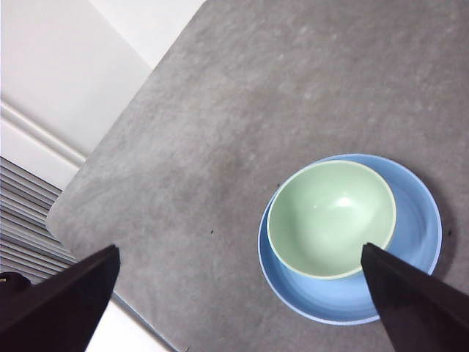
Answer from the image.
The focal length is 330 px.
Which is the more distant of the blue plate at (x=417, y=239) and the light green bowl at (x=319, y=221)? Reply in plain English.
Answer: The light green bowl, I'd say.
